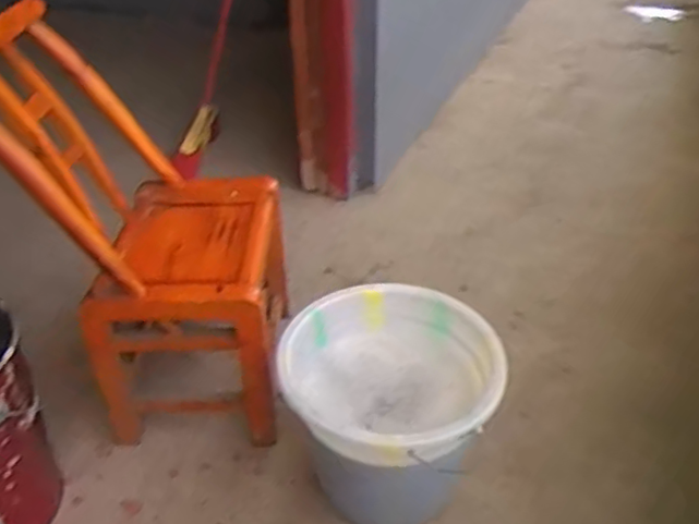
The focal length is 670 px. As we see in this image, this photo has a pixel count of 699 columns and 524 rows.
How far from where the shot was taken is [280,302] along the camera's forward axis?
1.383 m

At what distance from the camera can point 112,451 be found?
1162 mm

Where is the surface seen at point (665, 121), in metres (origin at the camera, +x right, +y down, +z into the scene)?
(1.052, -0.472, 2.265)

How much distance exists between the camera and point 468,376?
1006 mm

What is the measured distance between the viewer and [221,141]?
2.328 metres

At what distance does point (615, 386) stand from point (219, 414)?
28.81 inches

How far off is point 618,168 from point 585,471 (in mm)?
1121

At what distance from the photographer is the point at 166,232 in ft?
3.790

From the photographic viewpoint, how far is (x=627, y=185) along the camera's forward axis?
1878 mm

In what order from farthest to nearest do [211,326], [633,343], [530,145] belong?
[530,145] > [633,343] > [211,326]

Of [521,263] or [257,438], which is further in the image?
[521,263]

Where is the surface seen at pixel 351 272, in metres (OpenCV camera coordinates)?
(0.003, 0.024, 1.600)

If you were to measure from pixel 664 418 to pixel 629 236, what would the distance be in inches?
23.10

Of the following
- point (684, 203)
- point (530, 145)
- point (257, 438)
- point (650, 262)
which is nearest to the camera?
point (257, 438)

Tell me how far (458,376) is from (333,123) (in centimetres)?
90.4

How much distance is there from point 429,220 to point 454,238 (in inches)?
3.69

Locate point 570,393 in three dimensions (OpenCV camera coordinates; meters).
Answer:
(0.402, 0.239, 1.256)

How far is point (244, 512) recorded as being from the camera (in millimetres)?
1059

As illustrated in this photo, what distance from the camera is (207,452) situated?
3.711 feet

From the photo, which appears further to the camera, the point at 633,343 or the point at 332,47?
the point at 332,47

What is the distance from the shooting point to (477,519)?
3.420 ft

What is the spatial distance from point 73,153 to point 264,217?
33.9 cm

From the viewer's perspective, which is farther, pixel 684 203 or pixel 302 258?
pixel 684 203
